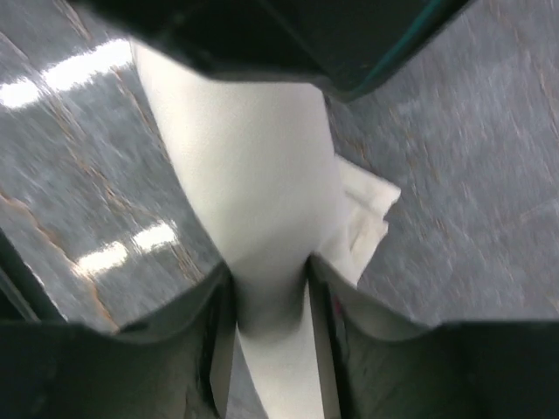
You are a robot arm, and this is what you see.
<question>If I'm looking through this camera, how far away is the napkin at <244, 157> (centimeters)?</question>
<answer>11.1 cm</answer>
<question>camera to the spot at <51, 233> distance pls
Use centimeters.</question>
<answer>14.1 cm</answer>
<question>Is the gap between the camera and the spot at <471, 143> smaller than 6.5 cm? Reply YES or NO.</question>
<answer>NO</answer>
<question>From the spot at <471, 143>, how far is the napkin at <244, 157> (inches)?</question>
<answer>4.5 in</answer>
